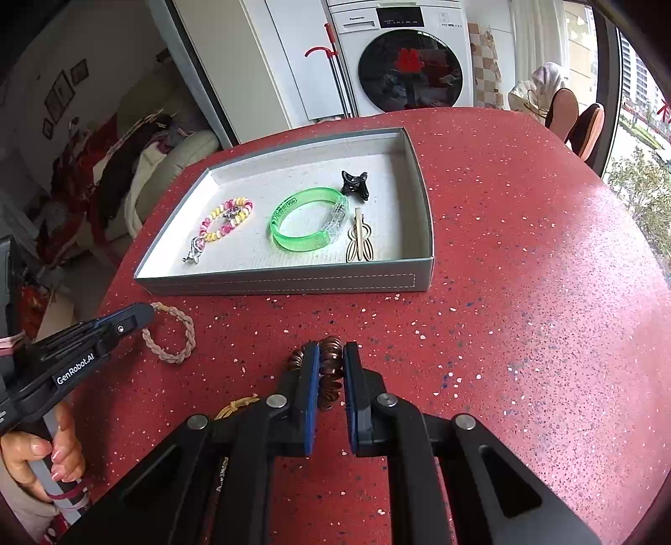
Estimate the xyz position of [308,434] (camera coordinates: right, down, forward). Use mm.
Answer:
(-6, 41, 64)

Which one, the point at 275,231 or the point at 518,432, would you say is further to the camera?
the point at 275,231

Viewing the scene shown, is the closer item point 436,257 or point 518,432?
point 518,432

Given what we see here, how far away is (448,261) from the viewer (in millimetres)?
183

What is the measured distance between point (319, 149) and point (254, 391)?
0.285 metres

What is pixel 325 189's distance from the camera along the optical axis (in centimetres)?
24.0

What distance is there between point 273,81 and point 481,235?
993 millimetres

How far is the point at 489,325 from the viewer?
0.147 meters

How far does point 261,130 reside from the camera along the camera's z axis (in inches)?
37.13

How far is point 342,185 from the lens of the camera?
0.869 feet

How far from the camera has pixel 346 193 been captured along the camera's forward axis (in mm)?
246

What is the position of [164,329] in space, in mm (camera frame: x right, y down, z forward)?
(-165, 43, 219)

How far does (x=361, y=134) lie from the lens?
273mm

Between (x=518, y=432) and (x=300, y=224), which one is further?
(x=300, y=224)

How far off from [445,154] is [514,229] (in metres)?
0.142

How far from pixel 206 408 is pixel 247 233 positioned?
0.174 metres

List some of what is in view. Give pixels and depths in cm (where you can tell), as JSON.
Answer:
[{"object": "black clip", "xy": [355, 185], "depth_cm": 23.4}, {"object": "tan hair clip", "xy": [360, 247], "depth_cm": 20.6}, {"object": "brown coil hair tie", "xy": [329, 373]}, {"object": "tray", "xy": [294, 283], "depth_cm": 18.5}]

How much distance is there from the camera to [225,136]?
970mm
